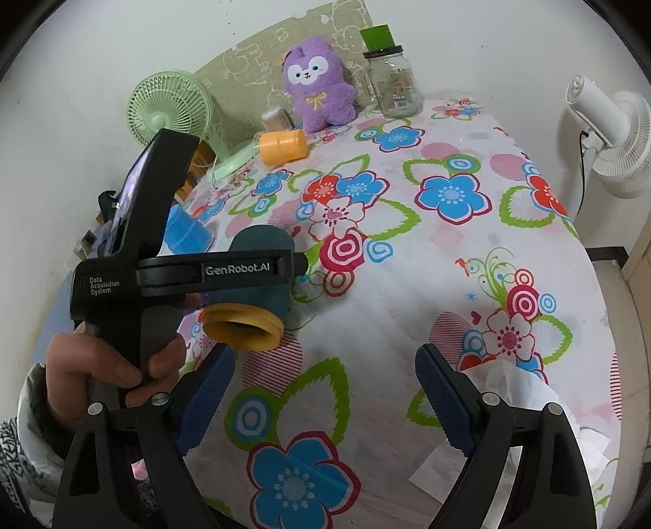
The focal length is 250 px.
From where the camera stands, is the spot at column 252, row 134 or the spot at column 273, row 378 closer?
spot at column 273, row 378
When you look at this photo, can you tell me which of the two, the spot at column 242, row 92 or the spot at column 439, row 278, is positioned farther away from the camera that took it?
spot at column 242, row 92
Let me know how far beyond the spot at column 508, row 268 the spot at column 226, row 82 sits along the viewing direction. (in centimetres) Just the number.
34.1
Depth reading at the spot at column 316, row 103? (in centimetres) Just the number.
44.6
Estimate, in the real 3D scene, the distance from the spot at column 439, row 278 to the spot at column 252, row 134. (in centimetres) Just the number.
65.9
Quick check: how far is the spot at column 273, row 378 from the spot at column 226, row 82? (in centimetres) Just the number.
69.1
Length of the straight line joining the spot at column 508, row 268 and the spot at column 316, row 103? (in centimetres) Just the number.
46.7
